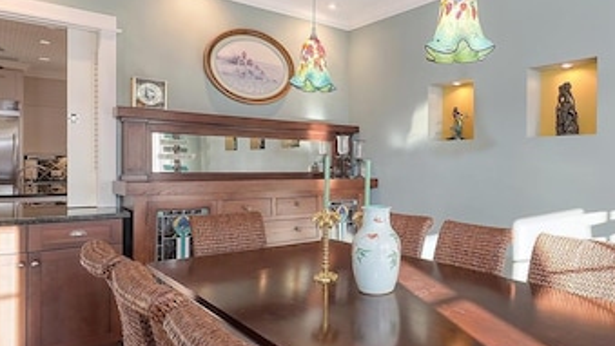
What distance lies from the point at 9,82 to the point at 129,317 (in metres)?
7.04

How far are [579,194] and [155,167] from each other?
2.98 metres

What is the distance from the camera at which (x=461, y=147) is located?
3312 mm

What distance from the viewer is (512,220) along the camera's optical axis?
9.46ft

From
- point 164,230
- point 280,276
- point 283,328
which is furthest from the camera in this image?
point 164,230

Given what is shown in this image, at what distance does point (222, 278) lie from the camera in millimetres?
2019

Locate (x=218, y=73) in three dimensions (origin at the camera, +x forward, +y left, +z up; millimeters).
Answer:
(3992, 673, 829)

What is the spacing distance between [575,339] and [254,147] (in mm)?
3246

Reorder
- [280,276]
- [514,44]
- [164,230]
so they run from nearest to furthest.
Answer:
[280,276], [514,44], [164,230]

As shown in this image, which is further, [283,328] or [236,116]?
[236,116]

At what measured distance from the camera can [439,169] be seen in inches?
138

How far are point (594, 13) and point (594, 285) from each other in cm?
174

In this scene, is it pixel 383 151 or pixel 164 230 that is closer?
pixel 164 230

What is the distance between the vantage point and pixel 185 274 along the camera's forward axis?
2.11m

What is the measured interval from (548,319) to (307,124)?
10.2 feet

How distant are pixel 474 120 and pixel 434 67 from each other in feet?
2.02

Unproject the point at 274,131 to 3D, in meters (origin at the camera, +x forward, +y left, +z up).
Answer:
(4.09, 0.23, 0.37)

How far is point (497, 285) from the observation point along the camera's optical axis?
1670mm

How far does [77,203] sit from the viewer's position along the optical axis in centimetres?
367

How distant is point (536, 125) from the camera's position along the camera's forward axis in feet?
9.38

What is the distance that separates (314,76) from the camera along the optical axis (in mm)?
2530

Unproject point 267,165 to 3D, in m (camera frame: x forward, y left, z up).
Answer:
(4.14, 0.29, 0.07)

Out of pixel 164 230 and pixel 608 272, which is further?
pixel 164 230
